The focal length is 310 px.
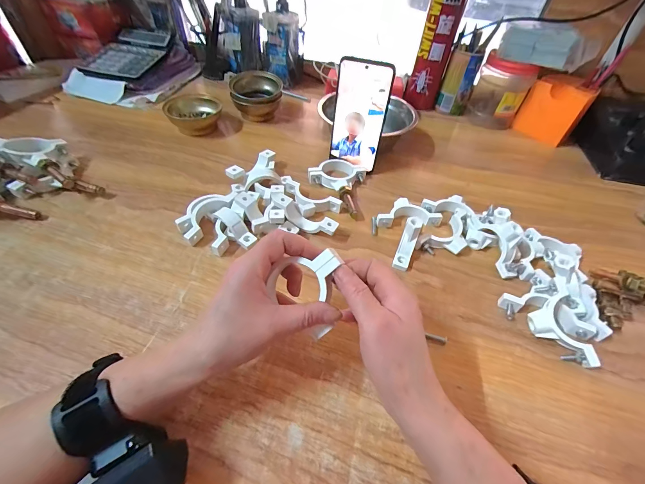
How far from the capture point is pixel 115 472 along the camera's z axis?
0.641ft

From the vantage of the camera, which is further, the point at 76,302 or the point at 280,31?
the point at 280,31

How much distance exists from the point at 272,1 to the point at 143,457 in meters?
0.788

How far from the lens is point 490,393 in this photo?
279 millimetres

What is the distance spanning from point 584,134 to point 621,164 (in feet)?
0.358

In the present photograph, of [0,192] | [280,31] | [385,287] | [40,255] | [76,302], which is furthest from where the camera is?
[280,31]

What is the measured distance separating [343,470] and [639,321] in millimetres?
364

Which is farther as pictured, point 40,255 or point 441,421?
point 40,255

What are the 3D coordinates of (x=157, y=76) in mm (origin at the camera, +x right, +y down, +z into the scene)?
(-350, -350, 647)

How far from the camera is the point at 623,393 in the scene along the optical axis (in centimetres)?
28.6

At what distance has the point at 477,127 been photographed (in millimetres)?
654

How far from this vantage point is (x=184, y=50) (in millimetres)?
732

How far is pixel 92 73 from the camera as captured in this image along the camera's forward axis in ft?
2.020

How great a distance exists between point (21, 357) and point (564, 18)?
3.082 ft

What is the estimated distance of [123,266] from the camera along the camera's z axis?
1.142 feet

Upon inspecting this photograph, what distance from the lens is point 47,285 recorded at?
33.0cm

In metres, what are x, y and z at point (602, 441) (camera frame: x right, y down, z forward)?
(0.237, 0.169, 0.258)

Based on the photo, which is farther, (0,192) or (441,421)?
(0,192)

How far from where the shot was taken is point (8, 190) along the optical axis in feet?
1.355

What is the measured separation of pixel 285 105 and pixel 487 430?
72.2cm

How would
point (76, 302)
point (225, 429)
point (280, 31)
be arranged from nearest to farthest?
point (225, 429) → point (76, 302) → point (280, 31)

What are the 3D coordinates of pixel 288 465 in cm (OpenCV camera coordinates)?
(-2.7, 17.4, 23.8)

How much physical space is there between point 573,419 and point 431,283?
0.168 meters
